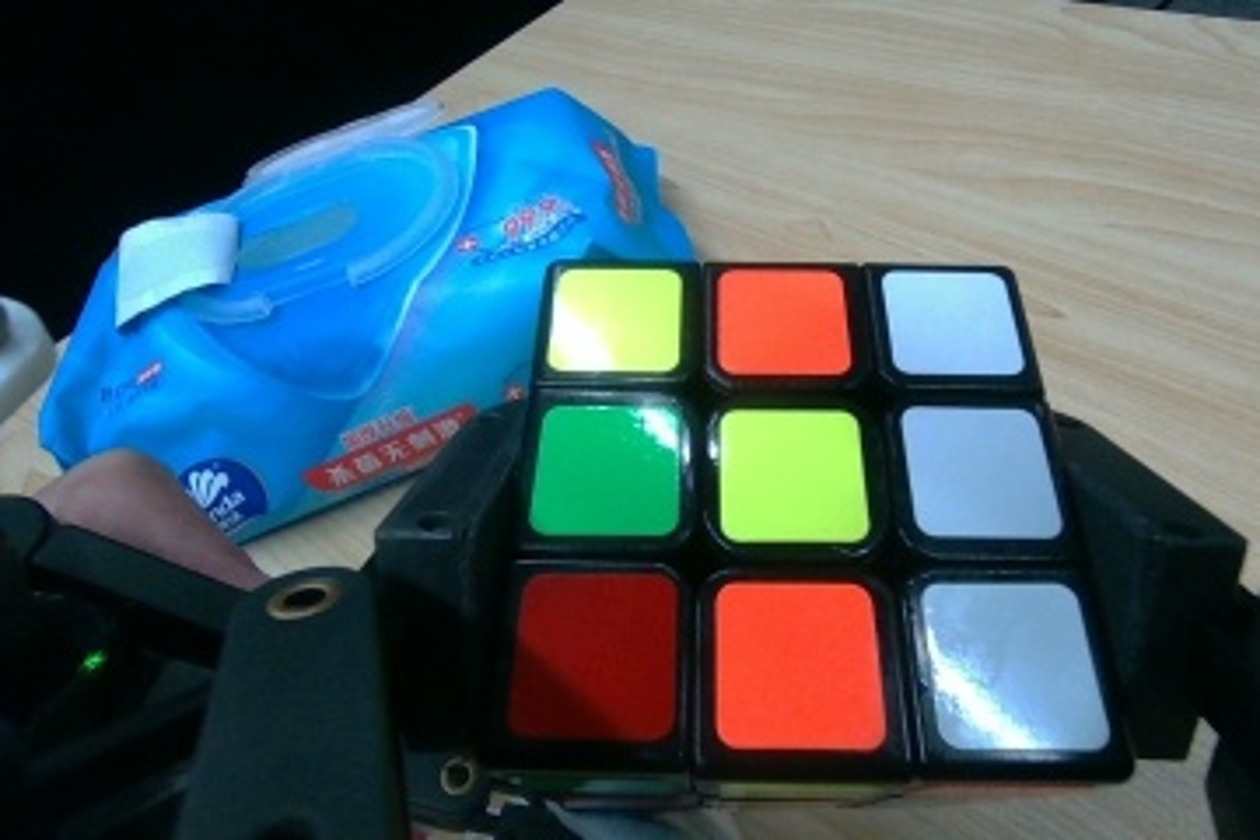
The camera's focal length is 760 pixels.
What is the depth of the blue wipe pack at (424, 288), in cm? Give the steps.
Physical size ~ 21.8 cm
Edges: (48, 443), (657, 194)
Size in the image = sqrt((657 - 48)**2 + (443 - 194)**2) = 658 px
Distance = focal length * physical size / size in the image = 760 * 21.8 / 658 = 25.2 cm
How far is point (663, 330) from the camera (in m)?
0.097
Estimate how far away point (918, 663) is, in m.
0.077
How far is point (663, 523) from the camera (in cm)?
8.5
